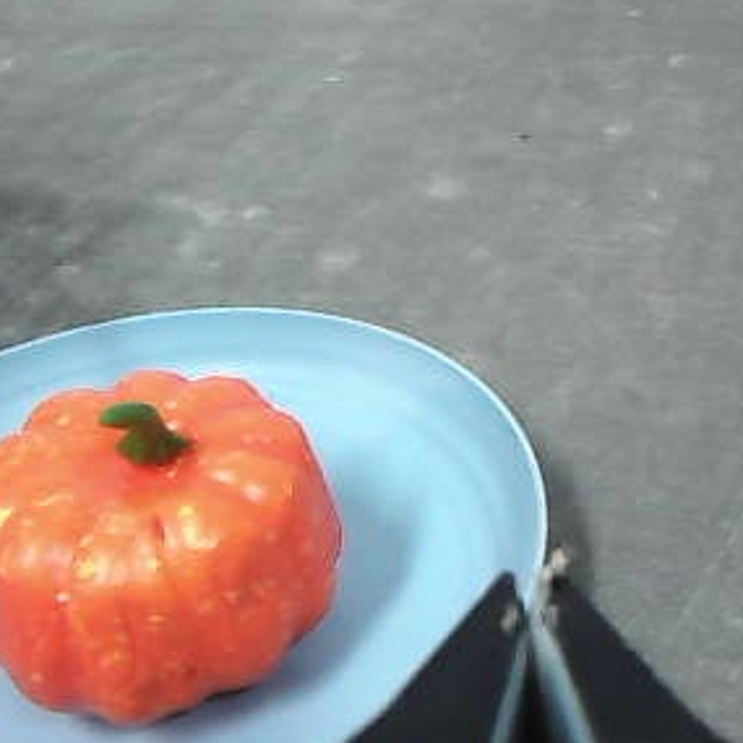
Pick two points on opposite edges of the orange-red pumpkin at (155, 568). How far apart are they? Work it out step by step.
Physical size ≈ 7.4 cm
Edges: (96, 391), (200, 703)
Size in pixels = √((200 − 96)² + (703 − 391)²) = 329 px
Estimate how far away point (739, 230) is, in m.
0.432
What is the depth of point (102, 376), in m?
0.350
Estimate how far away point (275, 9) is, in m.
0.661
